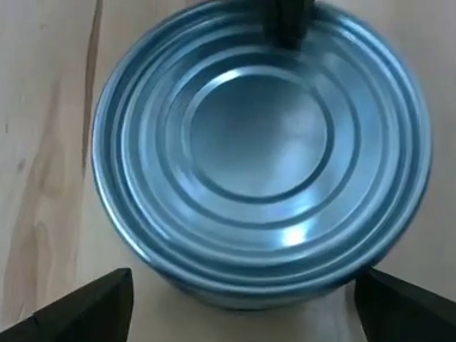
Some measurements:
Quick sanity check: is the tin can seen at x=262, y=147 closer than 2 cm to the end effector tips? no
